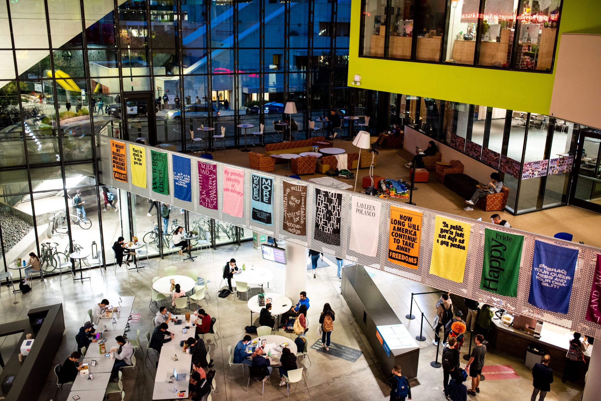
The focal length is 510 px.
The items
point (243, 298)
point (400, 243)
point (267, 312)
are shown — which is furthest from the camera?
point (243, 298)

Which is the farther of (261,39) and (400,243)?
(261,39)

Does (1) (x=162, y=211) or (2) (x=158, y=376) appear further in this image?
(1) (x=162, y=211)

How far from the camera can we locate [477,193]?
15.3 m

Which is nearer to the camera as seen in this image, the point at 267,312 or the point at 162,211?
the point at 267,312

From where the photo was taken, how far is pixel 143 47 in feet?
60.3

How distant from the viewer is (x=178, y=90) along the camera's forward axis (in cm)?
1988

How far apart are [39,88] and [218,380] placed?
1114 centimetres

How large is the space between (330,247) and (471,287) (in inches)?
132

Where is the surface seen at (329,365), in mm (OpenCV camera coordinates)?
(789, 4466, 13789)

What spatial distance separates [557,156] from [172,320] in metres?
12.0

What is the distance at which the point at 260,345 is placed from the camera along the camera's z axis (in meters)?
13.1

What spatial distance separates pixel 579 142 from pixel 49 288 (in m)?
17.7

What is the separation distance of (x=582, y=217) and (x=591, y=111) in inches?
214

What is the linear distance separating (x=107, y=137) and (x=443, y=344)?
1231cm

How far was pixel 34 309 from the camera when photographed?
14.6 m

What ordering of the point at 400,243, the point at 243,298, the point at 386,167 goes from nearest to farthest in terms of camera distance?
1. the point at 400,243
2. the point at 243,298
3. the point at 386,167

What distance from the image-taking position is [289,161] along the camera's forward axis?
67.9 ft

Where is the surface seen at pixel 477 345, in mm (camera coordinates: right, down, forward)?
(4268, 3513, 12328)

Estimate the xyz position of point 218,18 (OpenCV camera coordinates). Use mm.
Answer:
(-3213, -7166, 20125)

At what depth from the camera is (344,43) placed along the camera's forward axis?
76.7ft

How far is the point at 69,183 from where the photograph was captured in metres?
18.1

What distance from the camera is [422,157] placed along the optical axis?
19391mm
